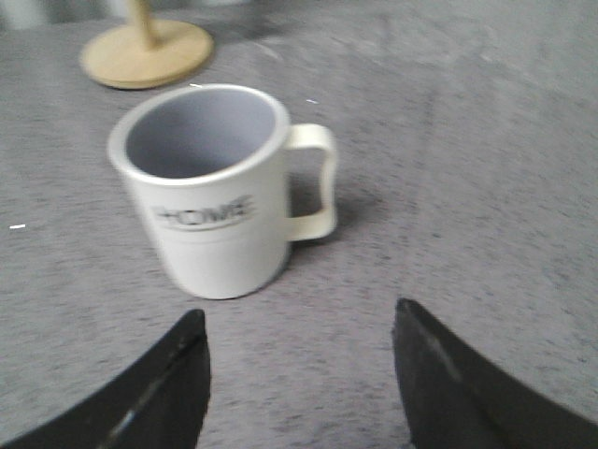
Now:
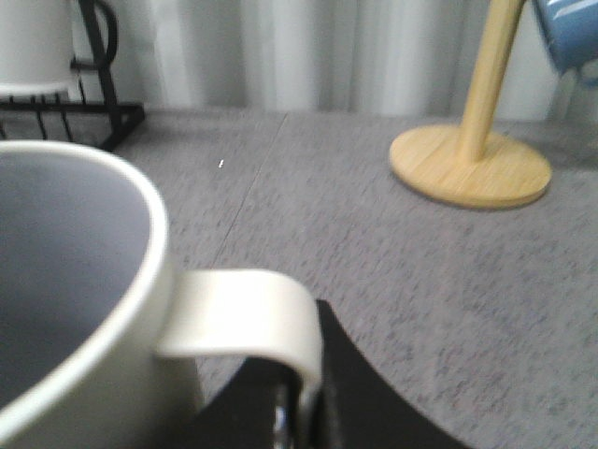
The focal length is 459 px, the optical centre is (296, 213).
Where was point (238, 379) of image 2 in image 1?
on the gripper
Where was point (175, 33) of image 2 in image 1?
out of view
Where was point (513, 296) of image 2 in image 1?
hidden
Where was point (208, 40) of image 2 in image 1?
out of view
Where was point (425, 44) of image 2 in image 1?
out of view
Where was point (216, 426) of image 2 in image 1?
on the gripper
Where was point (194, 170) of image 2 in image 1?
out of view
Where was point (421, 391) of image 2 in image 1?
[39, 221]
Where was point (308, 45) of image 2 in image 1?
out of view
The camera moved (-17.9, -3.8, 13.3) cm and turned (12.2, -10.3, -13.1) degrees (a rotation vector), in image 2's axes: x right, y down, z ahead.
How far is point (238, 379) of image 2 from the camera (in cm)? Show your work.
In image 1: it moves with the camera, so can't triangulate
Depth ≈ 8.0 cm
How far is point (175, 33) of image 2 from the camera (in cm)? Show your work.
In image 1: out of view, so can't triangulate
Depth ≈ 49.4 cm
